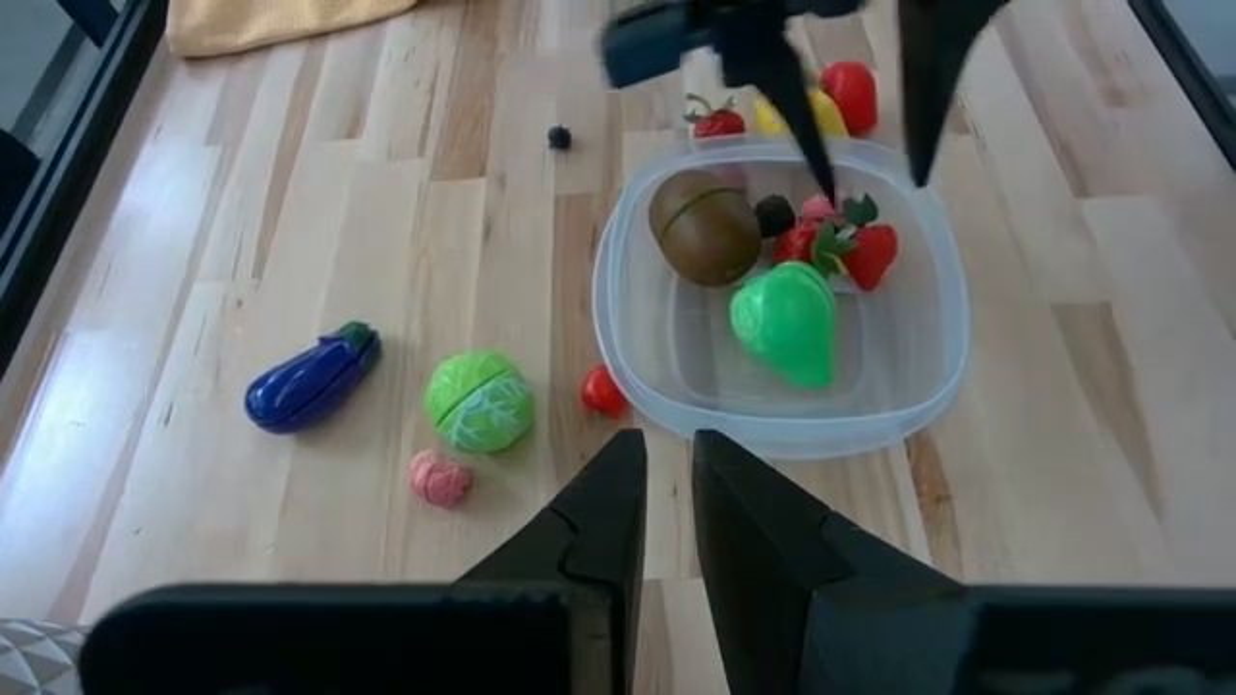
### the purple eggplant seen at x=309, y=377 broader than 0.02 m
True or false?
true

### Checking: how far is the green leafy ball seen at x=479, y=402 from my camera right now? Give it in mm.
292 mm

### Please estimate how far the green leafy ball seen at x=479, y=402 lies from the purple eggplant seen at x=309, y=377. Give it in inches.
3.7 in

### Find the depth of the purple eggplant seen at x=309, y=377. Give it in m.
0.314 m

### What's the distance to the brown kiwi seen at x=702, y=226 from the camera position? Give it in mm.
324 mm

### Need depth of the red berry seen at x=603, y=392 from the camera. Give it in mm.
314 mm

